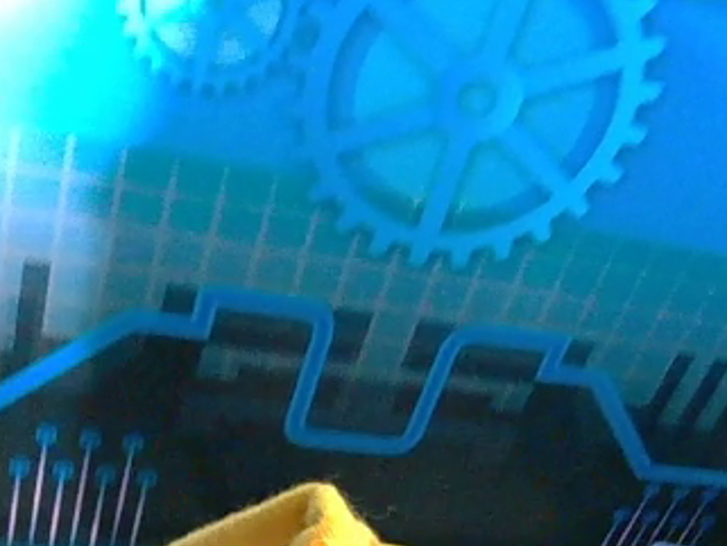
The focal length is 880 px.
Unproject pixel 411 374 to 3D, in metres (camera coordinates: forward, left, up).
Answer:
(0.787, -0.042, -0.091)

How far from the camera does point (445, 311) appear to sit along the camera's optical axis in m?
0.756

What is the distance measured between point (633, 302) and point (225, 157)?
0.387 metres

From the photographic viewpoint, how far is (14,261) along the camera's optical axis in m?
0.650

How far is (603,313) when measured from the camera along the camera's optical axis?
2.598 ft

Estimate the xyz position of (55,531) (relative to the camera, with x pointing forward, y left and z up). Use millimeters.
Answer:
(798, 283, -237)

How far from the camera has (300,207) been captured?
0.677 metres

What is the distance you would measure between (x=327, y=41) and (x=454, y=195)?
6.44 inches

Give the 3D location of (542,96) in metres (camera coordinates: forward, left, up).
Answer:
(0.667, -0.134, 0.133)

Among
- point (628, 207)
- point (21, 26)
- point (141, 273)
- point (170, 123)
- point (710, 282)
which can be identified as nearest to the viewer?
point (21, 26)

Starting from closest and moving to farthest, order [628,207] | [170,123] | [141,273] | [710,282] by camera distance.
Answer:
[170,123]
[141,273]
[628,207]
[710,282]

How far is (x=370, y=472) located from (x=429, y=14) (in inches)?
17.05

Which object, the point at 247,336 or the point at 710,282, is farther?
the point at 710,282

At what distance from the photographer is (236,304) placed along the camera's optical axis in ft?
2.334

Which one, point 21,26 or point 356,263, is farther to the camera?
point 356,263

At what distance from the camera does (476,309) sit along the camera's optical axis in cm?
76.3

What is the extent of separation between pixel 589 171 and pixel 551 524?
1.342 ft

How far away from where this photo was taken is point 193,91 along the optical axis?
61.1cm

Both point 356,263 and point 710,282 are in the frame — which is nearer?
point 356,263

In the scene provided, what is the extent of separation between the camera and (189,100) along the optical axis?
0.614m

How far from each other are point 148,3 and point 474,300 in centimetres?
36.0

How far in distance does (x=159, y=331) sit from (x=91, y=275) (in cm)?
7.4

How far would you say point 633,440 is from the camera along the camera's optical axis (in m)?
0.887
